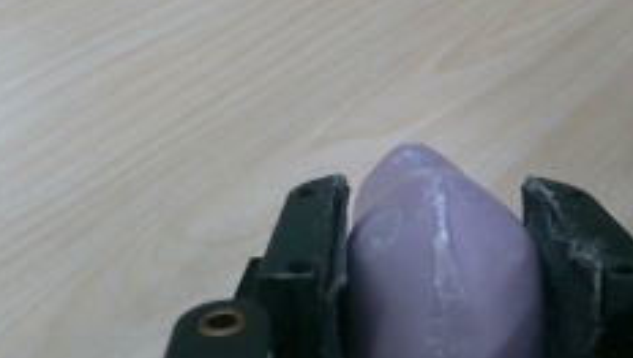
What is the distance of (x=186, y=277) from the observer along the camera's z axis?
0.241 metres

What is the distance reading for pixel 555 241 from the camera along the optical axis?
84mm

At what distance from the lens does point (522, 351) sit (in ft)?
0.258

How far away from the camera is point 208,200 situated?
0.262 meters

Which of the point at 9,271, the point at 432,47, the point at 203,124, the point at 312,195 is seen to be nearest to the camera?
the point at 312,195

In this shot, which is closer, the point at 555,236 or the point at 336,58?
the point at 555,236

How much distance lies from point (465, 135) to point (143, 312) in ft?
0.549

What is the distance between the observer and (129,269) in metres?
0.242

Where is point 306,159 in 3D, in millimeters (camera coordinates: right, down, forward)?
(-4, -9, 277)

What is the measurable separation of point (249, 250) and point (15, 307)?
0.286 feet

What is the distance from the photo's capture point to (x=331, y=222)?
3.51 inches

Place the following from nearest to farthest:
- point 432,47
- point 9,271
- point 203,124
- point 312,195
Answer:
1. point 312,195
2. point 9,271
3. point 203,124
4. point 432,47

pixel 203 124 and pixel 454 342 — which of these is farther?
pixel 203 124

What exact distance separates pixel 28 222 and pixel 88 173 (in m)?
0.031

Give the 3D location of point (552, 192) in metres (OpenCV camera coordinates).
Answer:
(0.038, 0.002, 0.092)

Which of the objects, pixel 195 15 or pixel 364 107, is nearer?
pixel 364 107

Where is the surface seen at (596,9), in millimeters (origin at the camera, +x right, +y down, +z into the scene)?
(176, -107, 355)

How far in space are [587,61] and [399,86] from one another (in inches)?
4.58

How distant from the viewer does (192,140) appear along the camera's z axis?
28.0 cm

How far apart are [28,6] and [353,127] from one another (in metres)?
0.181

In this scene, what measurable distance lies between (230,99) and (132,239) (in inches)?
3.32

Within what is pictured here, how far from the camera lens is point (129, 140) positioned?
279 millimetres

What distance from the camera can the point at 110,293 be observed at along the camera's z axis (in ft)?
0.774
